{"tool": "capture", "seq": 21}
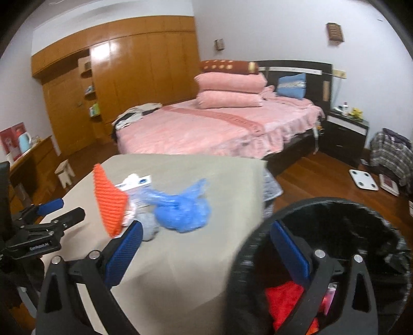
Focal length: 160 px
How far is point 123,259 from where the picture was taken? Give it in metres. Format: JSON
{"result_m": 0.073}

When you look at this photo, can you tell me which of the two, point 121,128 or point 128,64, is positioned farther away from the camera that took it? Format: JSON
{"result": "point 128,64"}

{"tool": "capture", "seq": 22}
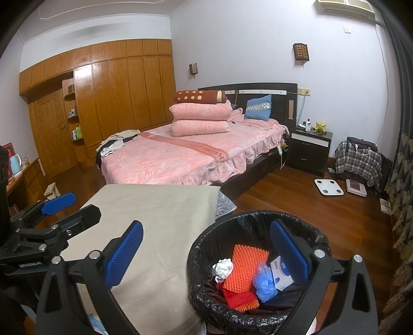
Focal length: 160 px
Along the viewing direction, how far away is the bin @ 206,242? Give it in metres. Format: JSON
{"result_m": 0.381}

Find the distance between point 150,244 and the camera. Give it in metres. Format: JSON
{"result_m": 0.392}

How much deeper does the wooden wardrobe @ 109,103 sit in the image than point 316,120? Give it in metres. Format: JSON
{"result_m": 0.935}

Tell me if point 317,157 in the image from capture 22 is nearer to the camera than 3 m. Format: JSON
{"result": true}

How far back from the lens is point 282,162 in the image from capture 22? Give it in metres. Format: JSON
{"result_m": 1.726}

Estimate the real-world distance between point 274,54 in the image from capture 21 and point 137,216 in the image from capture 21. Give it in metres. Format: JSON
{"result_m": 2.506}

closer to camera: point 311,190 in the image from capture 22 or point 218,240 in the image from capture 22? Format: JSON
{"result": "point 218,240 in the image from capture 22"}

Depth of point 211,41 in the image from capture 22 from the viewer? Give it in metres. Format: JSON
{"result_m": 2.132}

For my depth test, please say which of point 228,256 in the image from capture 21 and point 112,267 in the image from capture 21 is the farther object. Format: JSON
{"result": "point 228,256 in the image from capture 21"}

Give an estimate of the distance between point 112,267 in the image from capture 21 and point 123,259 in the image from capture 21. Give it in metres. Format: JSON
{"result_m": 0.013}

